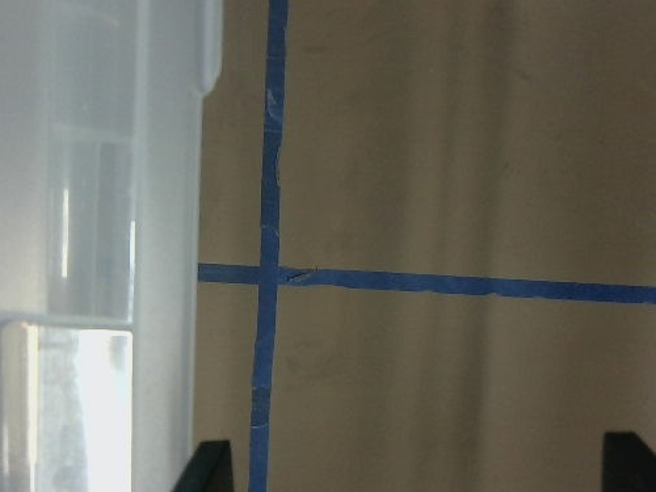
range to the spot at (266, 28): 31.4 cm
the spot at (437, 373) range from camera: 33.8 cm
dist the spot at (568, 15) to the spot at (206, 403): 28.5 cm
